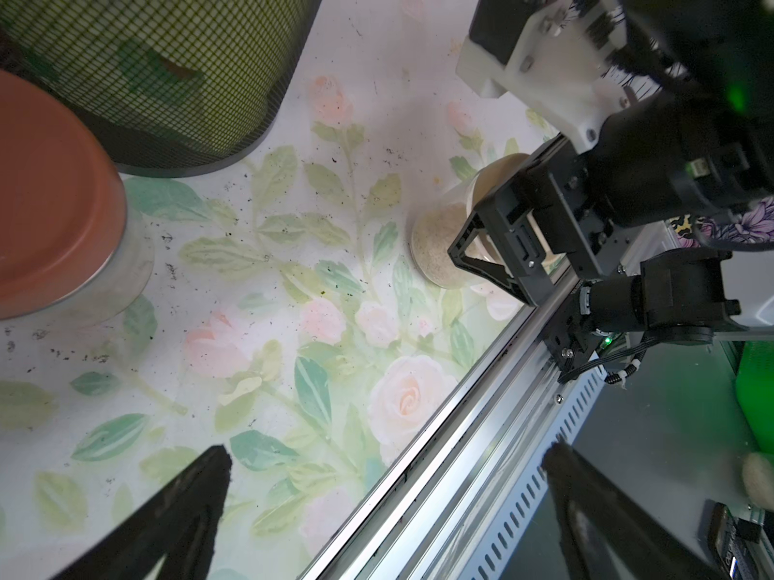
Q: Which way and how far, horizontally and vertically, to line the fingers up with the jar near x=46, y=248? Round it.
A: 0.12m left and 0.05m up.
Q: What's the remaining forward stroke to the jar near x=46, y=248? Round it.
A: 0.05m.
